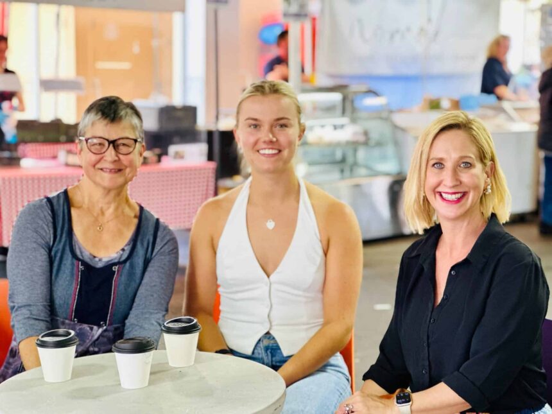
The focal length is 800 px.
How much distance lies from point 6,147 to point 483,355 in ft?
17.3

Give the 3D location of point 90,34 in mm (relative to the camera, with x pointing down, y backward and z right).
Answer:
(-2442, -11375, -2638)

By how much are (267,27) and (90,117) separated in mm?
10156

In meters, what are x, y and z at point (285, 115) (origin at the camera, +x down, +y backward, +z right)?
(-0.31, -2.72, 0.03)

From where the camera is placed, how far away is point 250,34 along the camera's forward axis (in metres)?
12.6

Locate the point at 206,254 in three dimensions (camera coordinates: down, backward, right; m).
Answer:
(0.16, -2.75, -0.24)

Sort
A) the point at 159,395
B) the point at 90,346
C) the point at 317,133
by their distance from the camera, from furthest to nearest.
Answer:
the point at 317,133
the point at 90,346
the point at 159,395

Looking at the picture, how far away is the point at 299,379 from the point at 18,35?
852cm

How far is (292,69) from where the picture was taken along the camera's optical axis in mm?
7043

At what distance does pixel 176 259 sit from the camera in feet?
8.81

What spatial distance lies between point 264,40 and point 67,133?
6.29m

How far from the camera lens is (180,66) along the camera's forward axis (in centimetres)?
1212

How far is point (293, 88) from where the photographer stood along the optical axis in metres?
2.82

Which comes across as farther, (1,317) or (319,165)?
(319,165)

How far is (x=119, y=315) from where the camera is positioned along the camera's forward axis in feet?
8.42

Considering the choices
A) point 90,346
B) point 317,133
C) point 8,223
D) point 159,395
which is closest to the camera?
point 159,395

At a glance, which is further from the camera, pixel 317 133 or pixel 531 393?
pixel 317 133

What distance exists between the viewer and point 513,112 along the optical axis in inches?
364

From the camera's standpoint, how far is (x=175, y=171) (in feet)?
21.8

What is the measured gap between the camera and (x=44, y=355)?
1951 mm

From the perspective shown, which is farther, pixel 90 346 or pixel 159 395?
pixel 90 346

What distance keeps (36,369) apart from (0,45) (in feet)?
17.3

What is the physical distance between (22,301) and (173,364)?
64 centimetres
